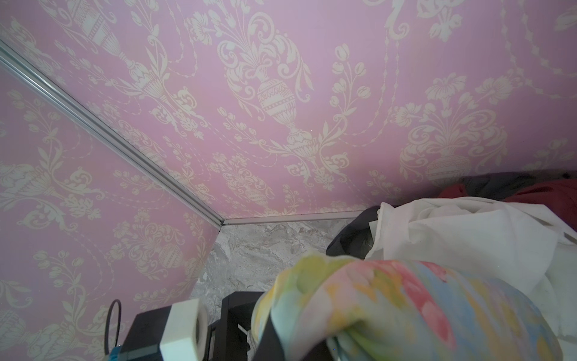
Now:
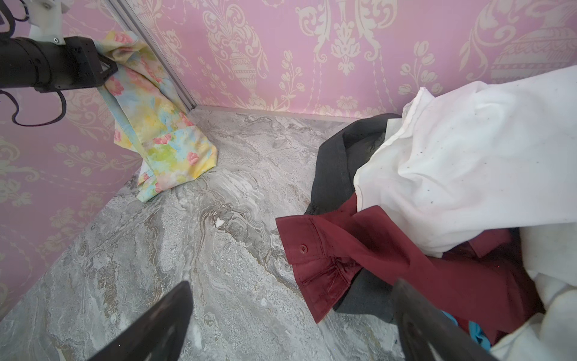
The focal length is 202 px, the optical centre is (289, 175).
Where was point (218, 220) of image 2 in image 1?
hidden
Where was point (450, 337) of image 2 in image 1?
on the gripper
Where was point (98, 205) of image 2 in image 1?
hidden
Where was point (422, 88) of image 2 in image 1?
[382, 206]
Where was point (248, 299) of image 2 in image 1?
out of view
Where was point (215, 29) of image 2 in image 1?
[232, 180]
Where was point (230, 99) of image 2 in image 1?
[249, 212]
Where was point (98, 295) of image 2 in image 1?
out of view
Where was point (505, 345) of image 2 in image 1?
out of view
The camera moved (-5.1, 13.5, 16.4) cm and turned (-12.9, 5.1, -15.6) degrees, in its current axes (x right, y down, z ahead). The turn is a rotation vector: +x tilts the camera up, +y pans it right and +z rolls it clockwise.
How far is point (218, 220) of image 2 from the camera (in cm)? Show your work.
Match in image 1: hidden, so can't triangulate
Estimated depth ≈ 42.6 cm
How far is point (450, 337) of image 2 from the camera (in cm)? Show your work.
Match in image 1: it moves with the camera, so can't triangulate
Estimated depth ≈ 6.3 cm
